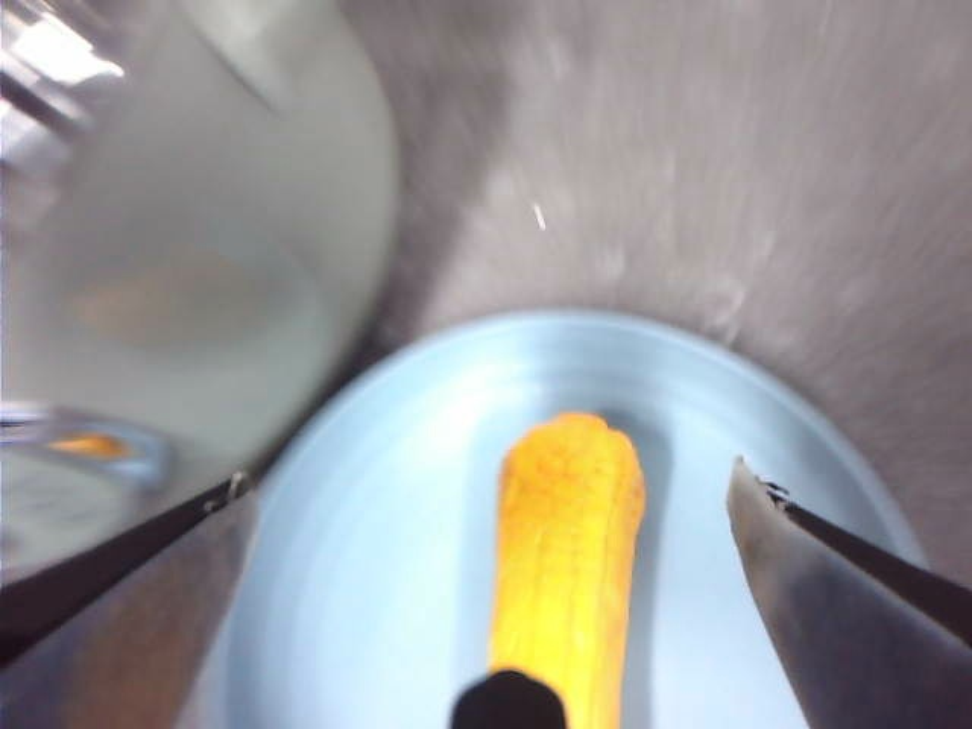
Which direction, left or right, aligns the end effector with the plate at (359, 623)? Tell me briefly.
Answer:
Left!
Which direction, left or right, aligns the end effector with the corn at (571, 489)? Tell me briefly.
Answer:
Right!
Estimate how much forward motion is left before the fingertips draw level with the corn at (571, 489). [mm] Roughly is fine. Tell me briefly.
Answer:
Around 45 mm to go.
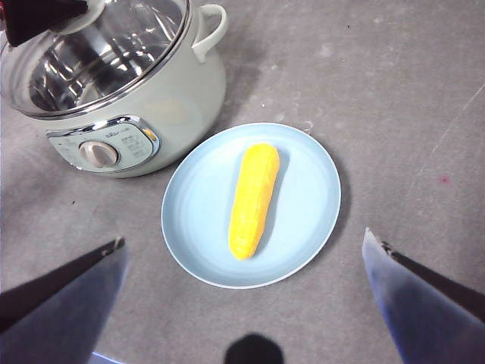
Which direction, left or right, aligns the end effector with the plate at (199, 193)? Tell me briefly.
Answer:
Left!
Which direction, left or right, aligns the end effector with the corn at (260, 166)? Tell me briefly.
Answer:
Right!
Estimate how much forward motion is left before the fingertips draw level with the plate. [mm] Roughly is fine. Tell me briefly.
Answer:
Around 258 mm to go.
